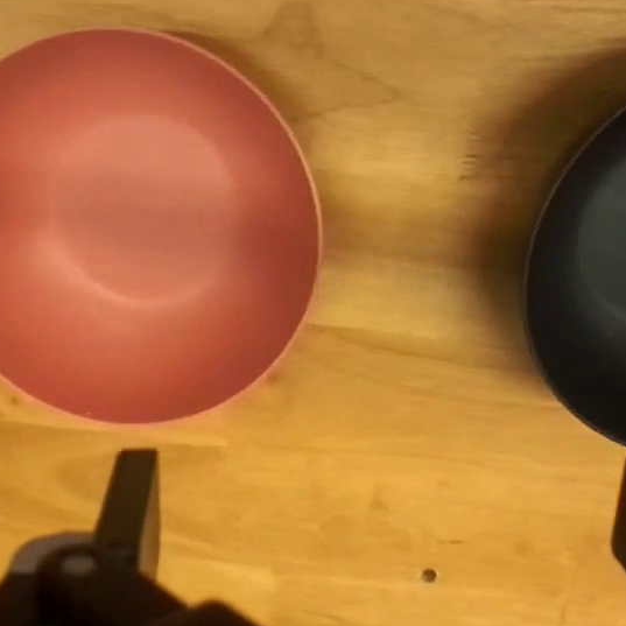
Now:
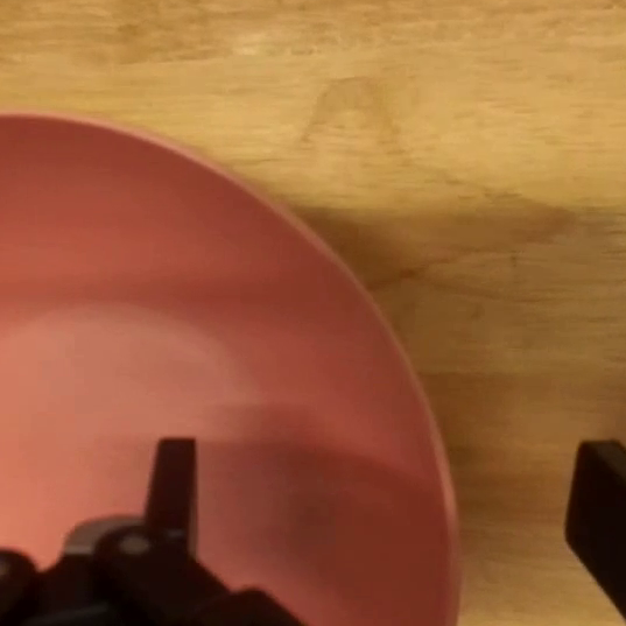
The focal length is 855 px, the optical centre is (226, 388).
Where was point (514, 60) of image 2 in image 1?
[382, 3]
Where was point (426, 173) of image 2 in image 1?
[330, 59]
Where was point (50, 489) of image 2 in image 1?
[106, 217]
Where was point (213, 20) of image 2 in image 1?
out of view
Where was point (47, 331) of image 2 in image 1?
[112, 127]
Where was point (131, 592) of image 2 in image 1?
on the gripper
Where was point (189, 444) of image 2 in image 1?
on the gripper
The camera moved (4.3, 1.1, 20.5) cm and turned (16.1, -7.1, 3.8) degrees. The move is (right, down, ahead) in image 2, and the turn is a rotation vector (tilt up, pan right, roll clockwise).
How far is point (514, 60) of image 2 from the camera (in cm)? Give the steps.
Same point in image 1: (382, 3)
Lens distortion: small
Without the rotation = (382, 3) rotated by (-16.1, 7.1, -3.8) degrees = (460, 247)
Shift in y = 247 - 60 = 187 px
Pixels from centre = 247 - 388 = -141 px
Depth = (focal length * move down - pixels from centre * move ahead) / shift = (855 * 1.1 - (-141) * 20.5) / 187 = (940.5 - (-2890.5)) / 187 = 3831 / 187 = 20.5 cm
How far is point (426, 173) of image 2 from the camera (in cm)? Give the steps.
Same point in image 1: (330, 59)
Lens distortion: small
Without the rotation = (330, 59) rotated by (-16.1, 7.1, -3.8) degrees = (416, 301)
Shift in y = 301 - 173 = 128 px
Pixels from centre = 301 - 388 = -87 px
Depth = (focal length * move down - pixels from centre * move ahead) / shift = (855 * 1.1 - (-87) * 20.5) / 128 = (940.5 - (-1783.5)) / 128 = 2724 / 128 = 21.3 cm
